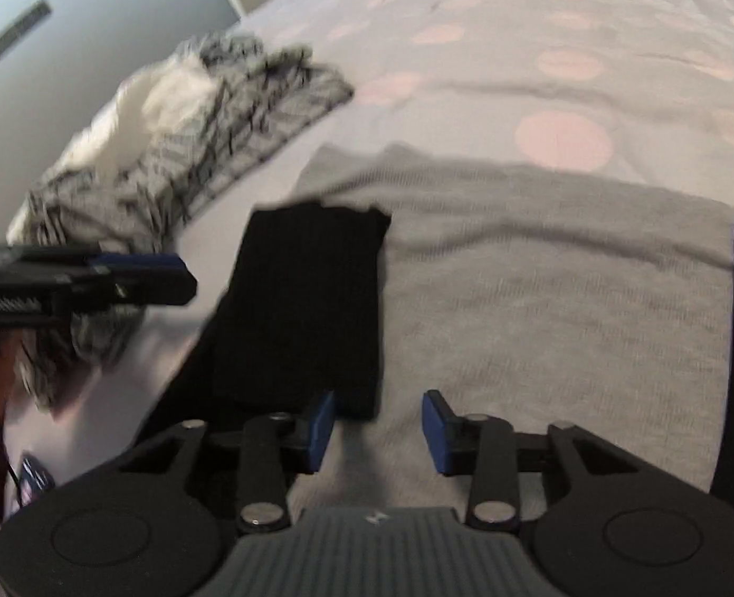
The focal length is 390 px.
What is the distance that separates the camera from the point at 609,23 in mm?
323

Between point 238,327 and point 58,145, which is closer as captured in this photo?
point 238,327

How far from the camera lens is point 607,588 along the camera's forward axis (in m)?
0.034

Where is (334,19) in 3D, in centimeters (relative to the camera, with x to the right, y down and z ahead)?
(-6.1, -49.0, 56.8)

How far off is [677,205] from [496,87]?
0.181m

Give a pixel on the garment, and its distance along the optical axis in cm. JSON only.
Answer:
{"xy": [544, 292], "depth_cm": 18.4}

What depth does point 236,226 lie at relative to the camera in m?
0.291

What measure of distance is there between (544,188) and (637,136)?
9.8 cm

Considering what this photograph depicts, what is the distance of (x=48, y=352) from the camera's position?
24.7 cm

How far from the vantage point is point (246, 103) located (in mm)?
332

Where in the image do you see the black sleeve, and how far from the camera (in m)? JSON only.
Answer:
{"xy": [307, 308], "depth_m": 0.201}

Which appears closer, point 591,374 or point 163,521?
point 163,521

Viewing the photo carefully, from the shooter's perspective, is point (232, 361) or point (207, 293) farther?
point (207, 293)

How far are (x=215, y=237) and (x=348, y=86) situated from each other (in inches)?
7.64

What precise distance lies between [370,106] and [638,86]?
0.245m

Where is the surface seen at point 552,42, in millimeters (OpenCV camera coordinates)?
(192, -272, 319)

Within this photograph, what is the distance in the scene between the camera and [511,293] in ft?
0.623

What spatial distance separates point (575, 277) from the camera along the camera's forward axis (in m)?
0.182

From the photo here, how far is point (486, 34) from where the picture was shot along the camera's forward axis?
0.364 metres
